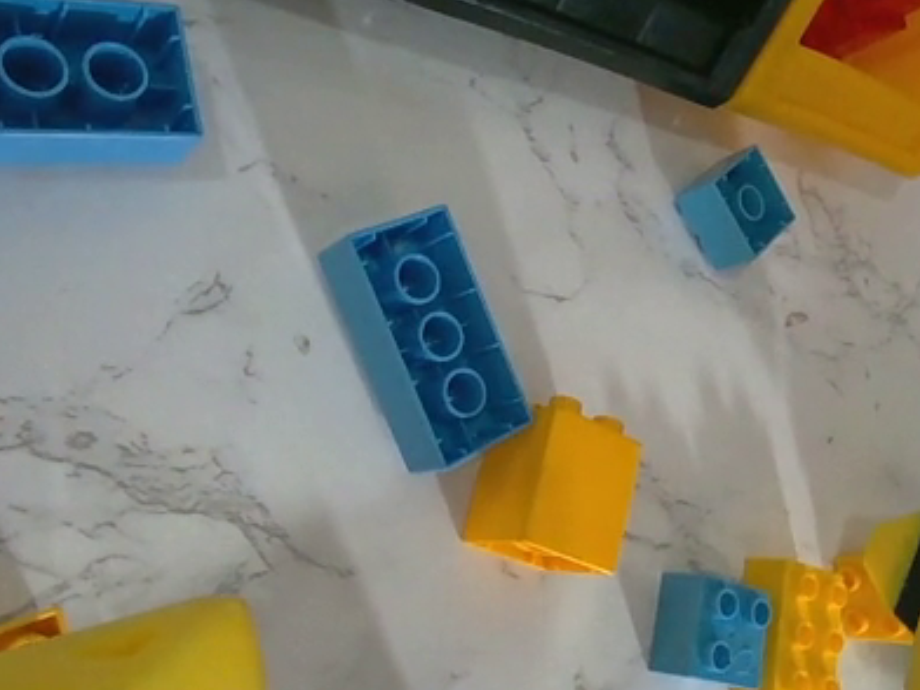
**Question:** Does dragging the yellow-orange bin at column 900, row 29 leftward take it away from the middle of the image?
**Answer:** no

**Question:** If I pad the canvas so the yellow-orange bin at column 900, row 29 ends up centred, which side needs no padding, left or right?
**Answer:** left

